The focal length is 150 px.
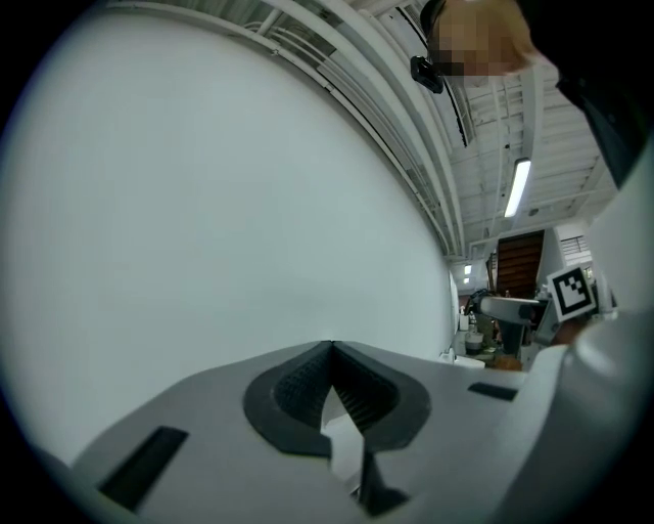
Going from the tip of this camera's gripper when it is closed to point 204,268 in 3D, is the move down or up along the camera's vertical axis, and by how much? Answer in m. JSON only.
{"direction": "up", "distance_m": 0.037}

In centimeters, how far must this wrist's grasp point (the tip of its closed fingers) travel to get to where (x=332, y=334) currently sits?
42.0

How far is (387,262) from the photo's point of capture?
87.4 cm

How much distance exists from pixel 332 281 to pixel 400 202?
46.44 inches

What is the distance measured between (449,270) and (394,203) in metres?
3.73

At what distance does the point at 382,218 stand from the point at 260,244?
31.64 inches

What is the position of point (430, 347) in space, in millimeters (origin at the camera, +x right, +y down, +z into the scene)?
(1158, 978, 1422)

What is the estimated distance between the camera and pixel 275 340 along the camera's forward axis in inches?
13.84

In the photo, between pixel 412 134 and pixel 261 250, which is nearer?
pixel 261 250

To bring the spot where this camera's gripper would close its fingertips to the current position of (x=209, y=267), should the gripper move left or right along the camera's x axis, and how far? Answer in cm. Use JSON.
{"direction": "left", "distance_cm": 26.3}

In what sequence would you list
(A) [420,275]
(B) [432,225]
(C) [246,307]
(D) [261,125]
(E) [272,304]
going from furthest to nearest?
1. (B) [432,225]
2. (A) [420,275]
3. (D) [261,125]
4. (E) [272,304]
5. (C) [246,307]

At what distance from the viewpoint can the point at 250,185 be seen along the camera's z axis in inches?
15.02

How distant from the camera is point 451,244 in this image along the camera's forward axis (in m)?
2.85

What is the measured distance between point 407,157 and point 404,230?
75.7 centimetres

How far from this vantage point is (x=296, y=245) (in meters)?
0.46

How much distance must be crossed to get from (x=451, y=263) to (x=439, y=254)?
6.309 feet

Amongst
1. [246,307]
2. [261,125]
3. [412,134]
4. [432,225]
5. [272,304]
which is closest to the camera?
[246,307]

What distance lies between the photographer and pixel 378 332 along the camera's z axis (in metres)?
0.69

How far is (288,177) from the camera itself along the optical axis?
48.0 centimetres

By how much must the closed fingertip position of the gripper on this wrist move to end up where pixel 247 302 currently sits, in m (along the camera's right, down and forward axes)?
(-0.194, 0.043, 0.218)

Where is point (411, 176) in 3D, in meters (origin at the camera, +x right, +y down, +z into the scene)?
(0.925, -0.942, 1.473)

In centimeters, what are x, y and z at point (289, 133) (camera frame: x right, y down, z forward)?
(-15.7, -52.2, 51.6)

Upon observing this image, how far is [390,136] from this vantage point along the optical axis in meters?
1.06

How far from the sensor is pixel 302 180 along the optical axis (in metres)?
0.52

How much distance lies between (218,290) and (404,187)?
1.88 m

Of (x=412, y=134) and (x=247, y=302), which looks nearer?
(x=247, y=302)

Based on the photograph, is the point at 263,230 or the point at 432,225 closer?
the point at 263,230
